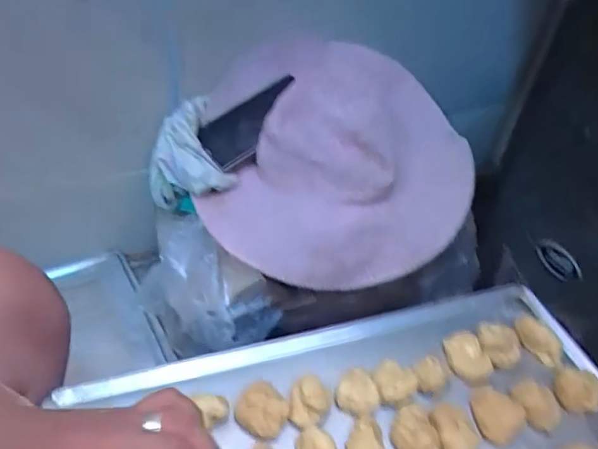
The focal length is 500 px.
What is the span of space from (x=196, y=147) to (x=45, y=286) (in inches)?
10.00

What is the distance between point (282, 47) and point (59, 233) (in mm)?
411

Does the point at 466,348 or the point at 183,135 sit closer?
the point at 466,348

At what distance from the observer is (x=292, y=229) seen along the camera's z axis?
1.864ft

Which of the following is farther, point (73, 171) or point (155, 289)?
point (73, 171)

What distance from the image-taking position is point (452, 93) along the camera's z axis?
0.892m

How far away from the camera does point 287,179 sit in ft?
1.895

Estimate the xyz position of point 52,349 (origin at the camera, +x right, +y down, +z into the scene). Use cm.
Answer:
(-20.8, 10.5, 41.9)

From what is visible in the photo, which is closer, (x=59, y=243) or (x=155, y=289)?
(x=155, y=289)

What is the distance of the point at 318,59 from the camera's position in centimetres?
64.1

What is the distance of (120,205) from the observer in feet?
2.384

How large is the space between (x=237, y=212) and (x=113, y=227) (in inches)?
9.98

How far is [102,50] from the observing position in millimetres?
598

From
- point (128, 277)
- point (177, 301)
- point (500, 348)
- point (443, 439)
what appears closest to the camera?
point (443, 439)

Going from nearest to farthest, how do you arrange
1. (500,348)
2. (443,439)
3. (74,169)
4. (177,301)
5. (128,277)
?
1. (443,439)
2. (500,348)
3. (177,301)
4. (74,169)
5. (128,277)

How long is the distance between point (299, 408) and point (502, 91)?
0.754 meters

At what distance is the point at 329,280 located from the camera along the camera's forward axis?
55.2cm

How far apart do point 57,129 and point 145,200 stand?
0.153m

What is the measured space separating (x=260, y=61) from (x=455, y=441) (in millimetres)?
477

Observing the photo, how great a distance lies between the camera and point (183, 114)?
0.606 meters

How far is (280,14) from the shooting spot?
52.2cm

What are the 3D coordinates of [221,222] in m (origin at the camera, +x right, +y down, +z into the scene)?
(-0.092, -0.002, 0.590)

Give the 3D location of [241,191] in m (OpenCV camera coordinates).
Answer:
(-0.069, -0.039, 0.596)
